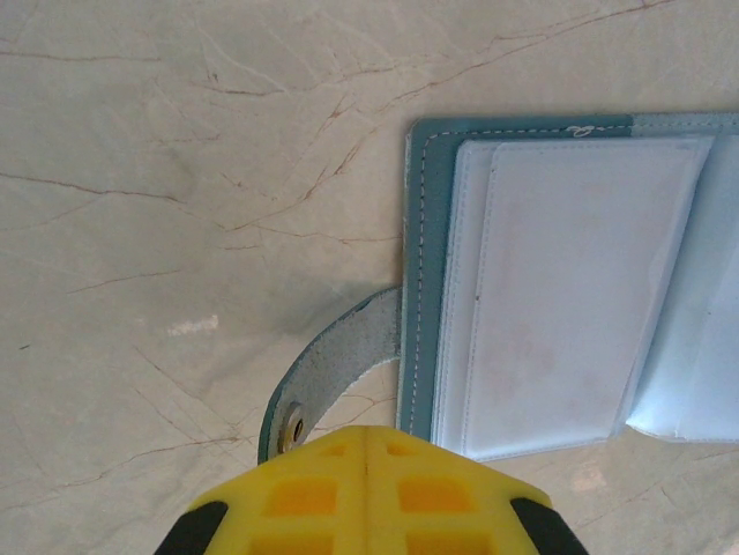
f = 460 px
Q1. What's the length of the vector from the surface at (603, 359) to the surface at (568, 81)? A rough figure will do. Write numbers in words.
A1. eight centimetres

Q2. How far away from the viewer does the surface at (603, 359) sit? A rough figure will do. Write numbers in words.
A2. thirteen centimetres

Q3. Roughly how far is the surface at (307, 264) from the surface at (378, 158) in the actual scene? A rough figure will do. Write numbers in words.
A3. three centimetres

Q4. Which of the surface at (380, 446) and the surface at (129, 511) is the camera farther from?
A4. the surface at (129, 511)

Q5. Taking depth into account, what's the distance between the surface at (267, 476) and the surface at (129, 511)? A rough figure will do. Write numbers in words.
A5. eight centimetres

